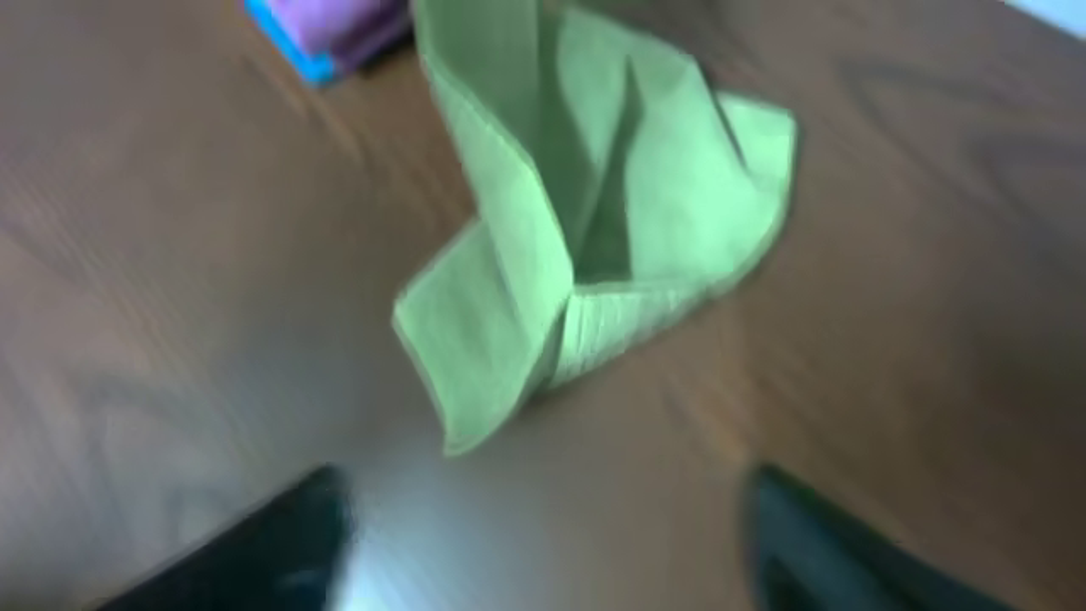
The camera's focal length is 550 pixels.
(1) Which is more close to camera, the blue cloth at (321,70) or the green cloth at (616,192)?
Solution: The green cloth
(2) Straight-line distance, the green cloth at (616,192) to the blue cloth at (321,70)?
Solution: Roughly 22.3 cm
